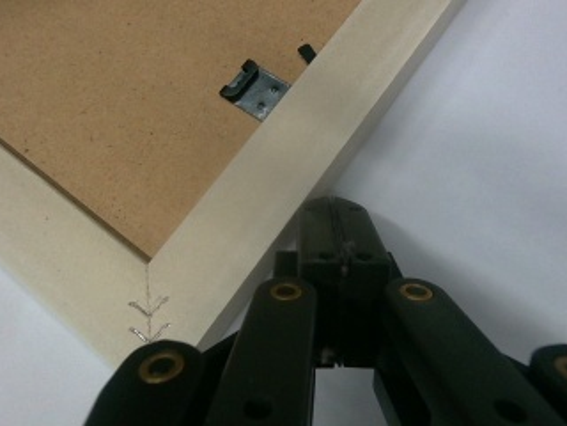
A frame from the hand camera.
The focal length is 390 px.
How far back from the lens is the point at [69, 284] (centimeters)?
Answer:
9.5 cm
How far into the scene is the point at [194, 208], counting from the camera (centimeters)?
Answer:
10.0 cm
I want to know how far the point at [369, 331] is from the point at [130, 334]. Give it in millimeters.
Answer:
56 mm
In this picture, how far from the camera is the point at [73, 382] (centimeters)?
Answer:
10.0 cm
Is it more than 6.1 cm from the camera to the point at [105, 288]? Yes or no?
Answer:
Yes
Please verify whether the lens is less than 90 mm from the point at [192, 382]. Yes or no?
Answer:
Yes
